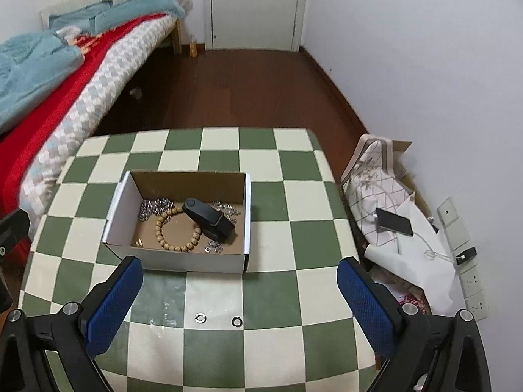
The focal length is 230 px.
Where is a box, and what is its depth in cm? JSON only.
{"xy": [208, 188], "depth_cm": 34.0}
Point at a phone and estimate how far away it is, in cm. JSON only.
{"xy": [387, 220], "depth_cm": 61.4}
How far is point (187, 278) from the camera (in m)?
0.294
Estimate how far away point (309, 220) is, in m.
0.352
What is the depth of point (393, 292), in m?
0.545
